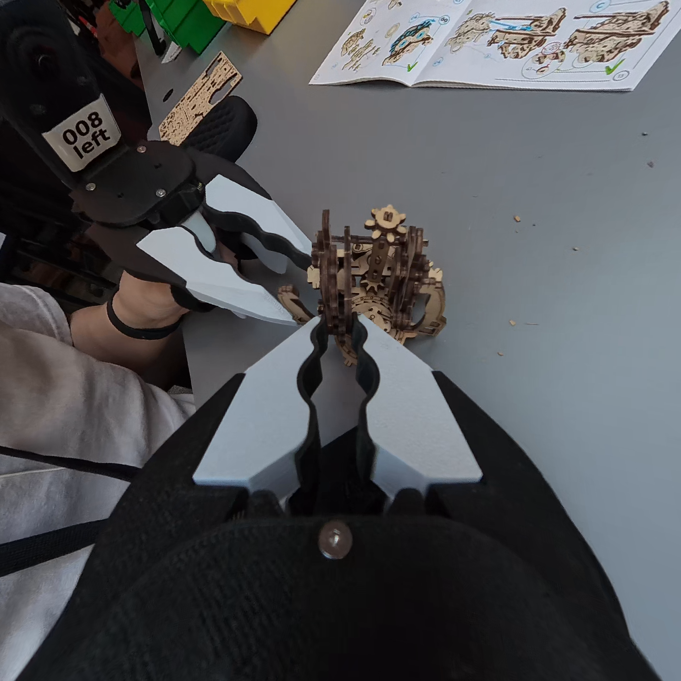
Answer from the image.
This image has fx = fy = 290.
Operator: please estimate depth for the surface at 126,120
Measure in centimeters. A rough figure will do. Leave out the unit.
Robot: 77
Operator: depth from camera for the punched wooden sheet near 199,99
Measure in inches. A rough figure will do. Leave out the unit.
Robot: 19
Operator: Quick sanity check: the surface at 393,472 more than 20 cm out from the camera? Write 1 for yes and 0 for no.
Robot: 0
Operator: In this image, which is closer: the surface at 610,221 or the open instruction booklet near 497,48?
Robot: surface at 610,221
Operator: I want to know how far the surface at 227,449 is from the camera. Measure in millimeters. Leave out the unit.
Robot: 70
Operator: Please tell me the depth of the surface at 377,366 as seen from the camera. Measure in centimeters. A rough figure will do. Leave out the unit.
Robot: 10
